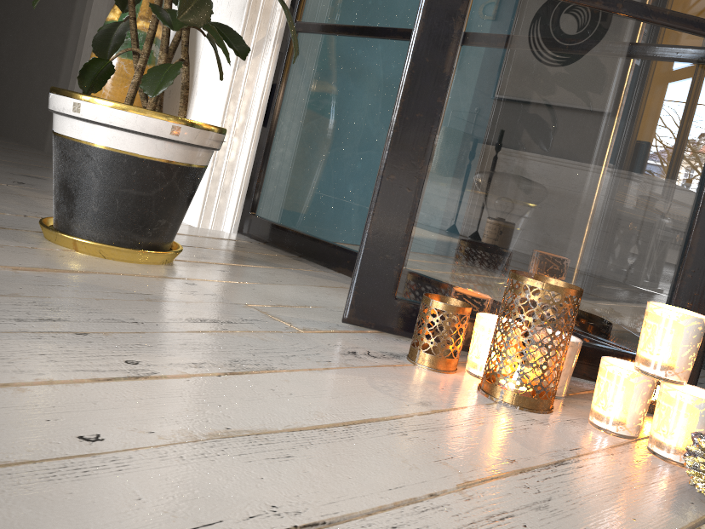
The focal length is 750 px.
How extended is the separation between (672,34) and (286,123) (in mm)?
1149

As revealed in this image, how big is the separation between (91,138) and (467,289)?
742 mm

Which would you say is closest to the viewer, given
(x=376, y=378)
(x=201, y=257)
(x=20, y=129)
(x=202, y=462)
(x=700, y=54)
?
(x=202, y=462)

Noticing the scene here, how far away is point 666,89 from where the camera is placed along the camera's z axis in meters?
1.31

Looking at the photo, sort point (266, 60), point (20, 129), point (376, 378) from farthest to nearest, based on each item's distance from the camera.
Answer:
point (20, 129), point (266, 60), point (376, 378)

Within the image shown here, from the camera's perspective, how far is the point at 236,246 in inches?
78.7

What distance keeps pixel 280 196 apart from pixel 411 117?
932 millimetres

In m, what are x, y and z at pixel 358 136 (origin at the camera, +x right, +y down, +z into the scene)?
(0.02, -0.34, 1.97)

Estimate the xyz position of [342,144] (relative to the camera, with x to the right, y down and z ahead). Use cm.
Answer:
(-3, -32, 201)

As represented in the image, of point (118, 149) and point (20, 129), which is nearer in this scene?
point (118, 149)

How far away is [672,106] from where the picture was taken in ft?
4.31

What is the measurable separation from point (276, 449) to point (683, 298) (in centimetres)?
90

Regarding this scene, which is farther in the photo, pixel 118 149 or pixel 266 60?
pixel 266 60

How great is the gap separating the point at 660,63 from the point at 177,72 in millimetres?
871

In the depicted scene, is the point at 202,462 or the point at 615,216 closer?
the point at 202,462

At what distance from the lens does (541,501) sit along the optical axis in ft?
2.59

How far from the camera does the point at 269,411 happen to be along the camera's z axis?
2.79 feet

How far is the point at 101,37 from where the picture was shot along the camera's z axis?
1629 millimetres

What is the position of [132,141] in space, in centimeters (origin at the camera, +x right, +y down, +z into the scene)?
(-41, -23, 137)

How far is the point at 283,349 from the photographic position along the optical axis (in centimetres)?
111

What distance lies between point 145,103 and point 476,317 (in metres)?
0.86

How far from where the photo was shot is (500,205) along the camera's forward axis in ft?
4.35

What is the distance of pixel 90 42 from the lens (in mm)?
3351
